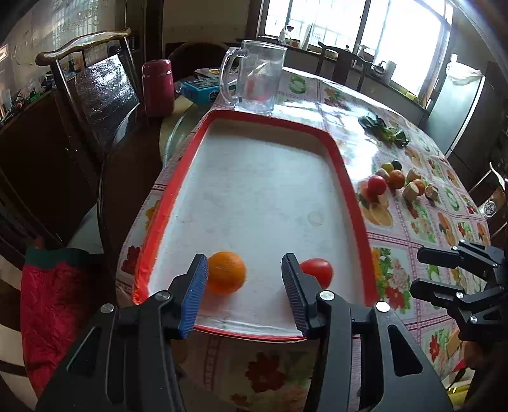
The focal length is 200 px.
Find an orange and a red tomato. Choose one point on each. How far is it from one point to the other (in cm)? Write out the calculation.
Orange: at (226, 268), depth ~ 13.9 cm
Red tomato: at (318, 268), depth ~ 14.9 cm
Difference across the image ~ 7.5 cm
Depth difference = 14.9 - 13.9 = 1.0 cm
Total distance = sqrt(difference across the image**2 + depth difference**2) = sqrt(7.5**2 + 1.0**2) = 7.6 cm
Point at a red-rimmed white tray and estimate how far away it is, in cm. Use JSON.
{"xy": [260, 188], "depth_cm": 23.4}
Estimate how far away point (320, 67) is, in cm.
114.0
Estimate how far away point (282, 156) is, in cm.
27.6
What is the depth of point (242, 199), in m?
0.219
